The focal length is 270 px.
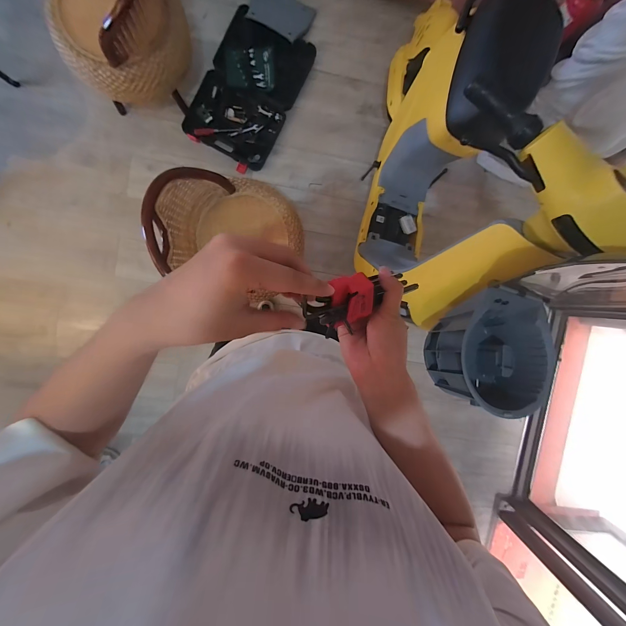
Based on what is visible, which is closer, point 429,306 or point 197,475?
point 197,475

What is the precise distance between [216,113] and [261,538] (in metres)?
1.595

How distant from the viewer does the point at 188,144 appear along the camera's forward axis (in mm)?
1244

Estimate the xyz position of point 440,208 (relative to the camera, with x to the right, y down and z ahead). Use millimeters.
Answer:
(659, -539, 1414)

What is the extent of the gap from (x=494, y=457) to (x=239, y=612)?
79.79 inches

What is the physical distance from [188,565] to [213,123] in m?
1.577

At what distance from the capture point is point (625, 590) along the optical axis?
1.107 m

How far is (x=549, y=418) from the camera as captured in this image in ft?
5.339

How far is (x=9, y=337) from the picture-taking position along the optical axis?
1315 millimetres

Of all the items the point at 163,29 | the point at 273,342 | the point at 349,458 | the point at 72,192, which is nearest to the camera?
the point at 349,458

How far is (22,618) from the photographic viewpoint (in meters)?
0.134

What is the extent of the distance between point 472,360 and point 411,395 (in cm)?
57.7

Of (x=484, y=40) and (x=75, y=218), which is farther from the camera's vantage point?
(x=75, y=218)

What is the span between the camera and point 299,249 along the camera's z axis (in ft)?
3.700

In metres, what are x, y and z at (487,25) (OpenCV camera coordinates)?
(0.466, -0.767, 0.728)

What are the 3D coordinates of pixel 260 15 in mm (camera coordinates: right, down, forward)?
(-237, -1353, 1240)

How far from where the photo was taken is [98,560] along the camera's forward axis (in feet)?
0.507

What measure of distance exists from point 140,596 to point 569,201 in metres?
0.698

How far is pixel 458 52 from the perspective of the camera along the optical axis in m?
0.780

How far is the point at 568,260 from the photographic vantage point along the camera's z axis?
46.6 centimetres

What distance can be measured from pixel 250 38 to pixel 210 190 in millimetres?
844

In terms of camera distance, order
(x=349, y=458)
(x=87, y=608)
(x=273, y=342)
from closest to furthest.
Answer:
(x=87, y=608)
(x=349, y=458)
(x=273, y=342)

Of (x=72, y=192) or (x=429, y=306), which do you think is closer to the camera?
(x=429, y=306)
